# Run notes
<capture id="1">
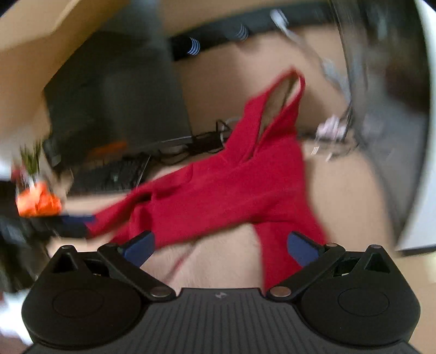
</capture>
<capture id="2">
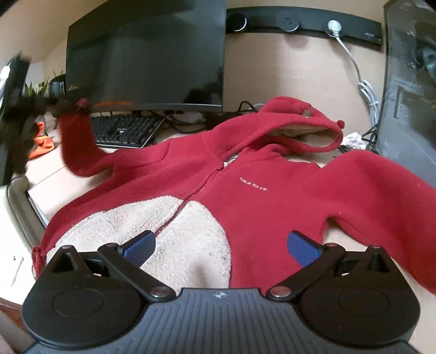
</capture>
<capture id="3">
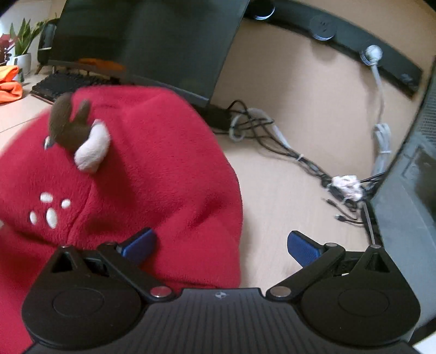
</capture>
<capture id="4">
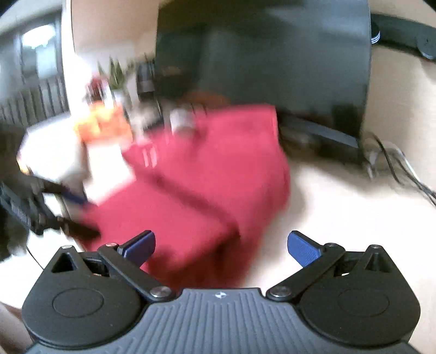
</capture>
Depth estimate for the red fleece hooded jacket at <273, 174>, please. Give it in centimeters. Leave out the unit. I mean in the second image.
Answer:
30.3
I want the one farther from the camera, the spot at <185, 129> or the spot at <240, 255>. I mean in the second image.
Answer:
spot at <185, 129>
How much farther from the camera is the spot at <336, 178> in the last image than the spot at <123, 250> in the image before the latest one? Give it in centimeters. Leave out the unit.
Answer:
31.4
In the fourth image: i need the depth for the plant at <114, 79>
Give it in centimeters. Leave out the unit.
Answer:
97.6
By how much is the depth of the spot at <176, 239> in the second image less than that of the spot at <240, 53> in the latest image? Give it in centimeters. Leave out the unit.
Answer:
15.9
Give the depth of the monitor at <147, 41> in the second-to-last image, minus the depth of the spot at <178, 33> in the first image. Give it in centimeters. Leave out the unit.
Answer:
-18.9
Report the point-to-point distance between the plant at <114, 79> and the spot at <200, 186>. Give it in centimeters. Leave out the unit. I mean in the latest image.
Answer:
112.7
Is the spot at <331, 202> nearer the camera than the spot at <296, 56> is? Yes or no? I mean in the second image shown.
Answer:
Yes.
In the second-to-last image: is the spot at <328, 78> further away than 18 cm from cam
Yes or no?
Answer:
Yes.
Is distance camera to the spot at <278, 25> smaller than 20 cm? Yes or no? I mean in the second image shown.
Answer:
No.
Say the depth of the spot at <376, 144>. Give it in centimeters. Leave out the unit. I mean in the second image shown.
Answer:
39.2
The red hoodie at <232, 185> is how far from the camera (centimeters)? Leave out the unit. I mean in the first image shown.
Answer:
36.9
